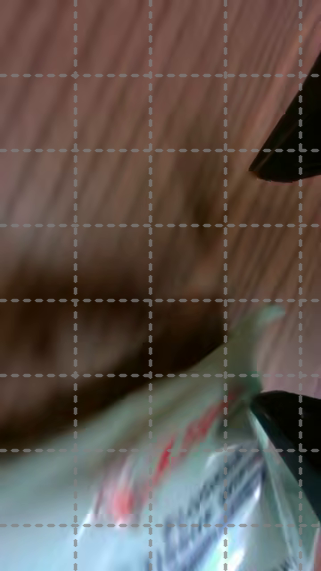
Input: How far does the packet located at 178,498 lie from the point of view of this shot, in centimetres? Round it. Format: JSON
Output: {"result_cm": 9}
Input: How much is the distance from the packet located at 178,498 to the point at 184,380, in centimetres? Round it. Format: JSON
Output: {"result_cm": 4}
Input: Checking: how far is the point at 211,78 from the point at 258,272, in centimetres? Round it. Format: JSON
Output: {"result_cm": 7}
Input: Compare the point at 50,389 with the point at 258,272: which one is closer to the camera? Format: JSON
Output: {"result": "point at 50,389"}
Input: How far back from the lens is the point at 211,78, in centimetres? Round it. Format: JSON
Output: {"result_cm": 10}
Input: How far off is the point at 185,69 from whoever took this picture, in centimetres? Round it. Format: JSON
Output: {"result_cm": 10}
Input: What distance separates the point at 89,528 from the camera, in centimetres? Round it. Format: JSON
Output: {"result_cm": 8}
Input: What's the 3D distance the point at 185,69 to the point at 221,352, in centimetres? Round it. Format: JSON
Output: {"result_cm": 10}
